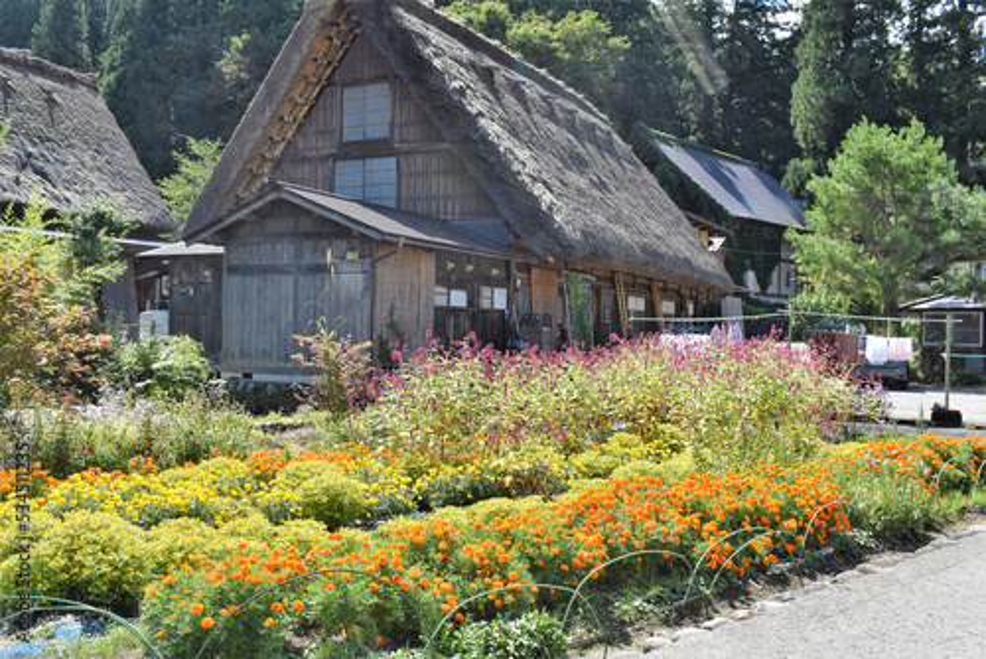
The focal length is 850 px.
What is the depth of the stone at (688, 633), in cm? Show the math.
Edge pixels: (672, 639), (707, 630)
True span ~ 20.2 cm
Span in pixels = sqrt((707 - 672)**2 + (639 - 630)**2) = 36 px
Distance from the camera = focal length * true span / span in pixels = 850 * 20.2 / 36 = 476.9 cm
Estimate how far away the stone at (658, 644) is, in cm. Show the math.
Edge pixels: (641, 649), (671, 638)
True span ~ 17.1 cm
Span in pixels = sqrt((671 - 641)**2 + (649 - 638)**2) = 32 px
Distance from the camera = focal length * true span / span in pixels = 850 * 17.1 / 32 = 454.2 cm
